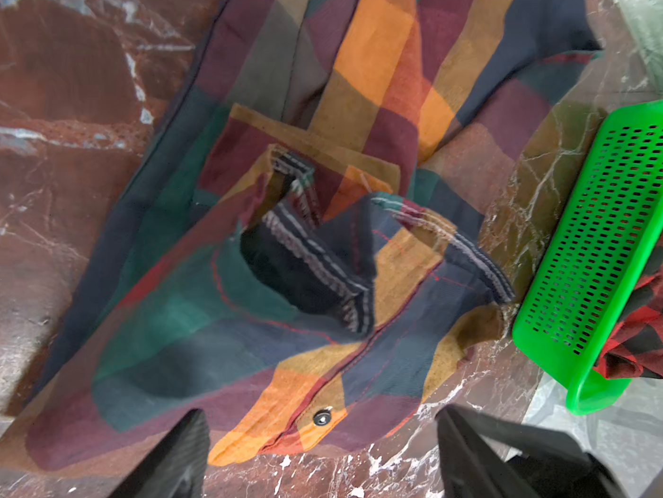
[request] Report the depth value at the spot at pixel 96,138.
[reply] 0.14 metres
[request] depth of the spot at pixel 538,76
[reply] 0.26 metres
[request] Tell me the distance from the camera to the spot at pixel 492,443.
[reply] 0.31 metres
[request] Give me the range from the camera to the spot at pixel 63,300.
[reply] 0.15 metres
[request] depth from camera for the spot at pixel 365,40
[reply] 0.17 metres
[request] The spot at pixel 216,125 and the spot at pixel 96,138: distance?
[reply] 0.05 metres
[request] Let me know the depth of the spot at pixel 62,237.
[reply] 0.15 metres
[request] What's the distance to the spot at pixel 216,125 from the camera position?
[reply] 0.15 metres
